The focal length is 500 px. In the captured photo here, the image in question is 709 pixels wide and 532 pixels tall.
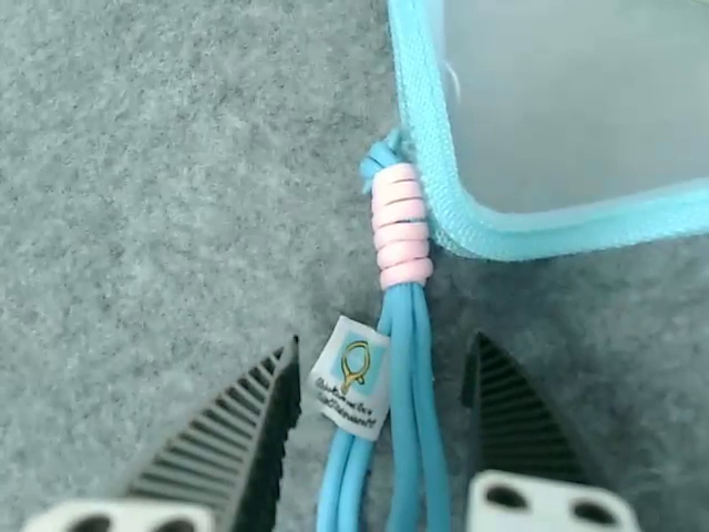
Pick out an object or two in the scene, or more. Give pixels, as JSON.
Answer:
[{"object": "blue cord", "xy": [399, 444]}]

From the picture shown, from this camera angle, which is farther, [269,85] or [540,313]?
[269,85]

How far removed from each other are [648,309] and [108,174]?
181 millimetres

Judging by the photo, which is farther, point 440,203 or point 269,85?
point 269,85

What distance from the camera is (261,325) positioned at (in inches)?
6.14

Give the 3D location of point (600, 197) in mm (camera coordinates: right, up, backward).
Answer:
(67, 19, -135)

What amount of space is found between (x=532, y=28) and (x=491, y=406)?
0.115 m

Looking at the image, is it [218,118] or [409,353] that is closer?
[409,353]

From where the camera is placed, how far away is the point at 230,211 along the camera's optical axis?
0.167 meters

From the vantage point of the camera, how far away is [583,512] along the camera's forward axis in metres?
0.069

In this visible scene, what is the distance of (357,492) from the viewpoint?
5.19 inches

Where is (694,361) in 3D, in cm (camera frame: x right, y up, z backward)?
(8.3, -2.3, -12.2)

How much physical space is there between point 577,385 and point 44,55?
233 mm

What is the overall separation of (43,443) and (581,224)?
0.183 meters

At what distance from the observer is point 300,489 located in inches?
5.67

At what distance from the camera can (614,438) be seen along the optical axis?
0.124 meters

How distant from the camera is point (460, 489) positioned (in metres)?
0.132

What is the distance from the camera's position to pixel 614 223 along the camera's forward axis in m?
0.122
